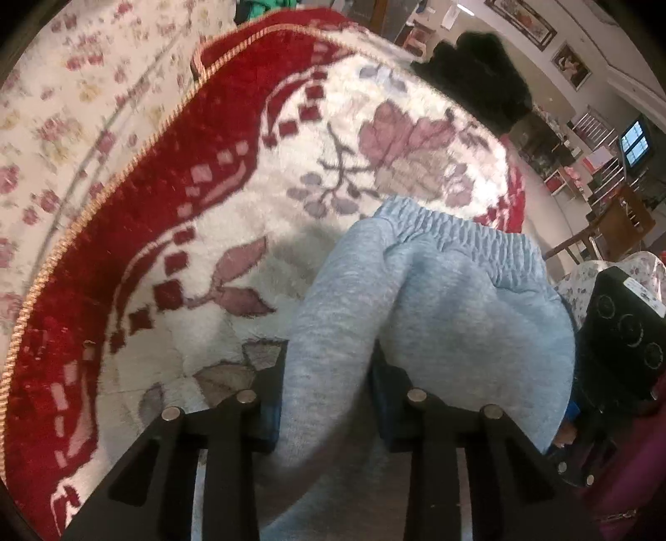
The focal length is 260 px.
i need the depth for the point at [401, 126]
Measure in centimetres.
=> The distance from the camera to the point at [401, 126] is 27.3 cm.
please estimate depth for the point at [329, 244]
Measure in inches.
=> Measured from the camera, the point at [329, 244] is 8.9 in away.
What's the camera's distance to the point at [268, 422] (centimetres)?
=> Looking through the camera, the point at [268, 422] is about 7.1 cm away.
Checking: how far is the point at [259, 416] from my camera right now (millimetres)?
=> The point at [259, 416] appears at a camera distance of 73 mm.
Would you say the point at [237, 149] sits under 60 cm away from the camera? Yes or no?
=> yes
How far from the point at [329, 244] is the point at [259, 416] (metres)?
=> From the point at [259, 416] to the point at [329, 244] it is 0.172 m.
